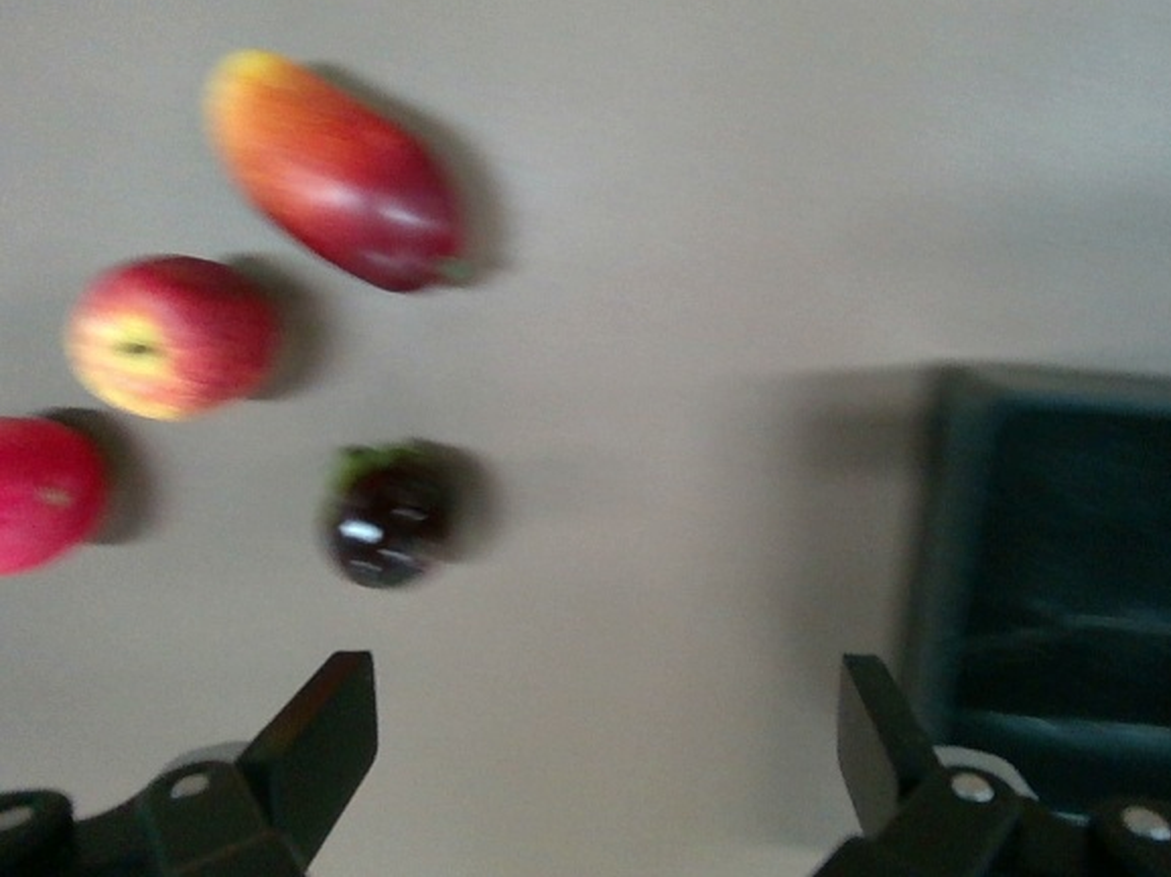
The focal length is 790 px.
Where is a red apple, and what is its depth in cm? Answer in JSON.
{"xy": [173, 338], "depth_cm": 31.9}
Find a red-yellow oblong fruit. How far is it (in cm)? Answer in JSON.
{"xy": [313, 157], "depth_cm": 30.0}
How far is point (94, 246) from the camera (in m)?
0.38
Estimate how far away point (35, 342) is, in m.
0.40
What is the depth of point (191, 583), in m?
0.42
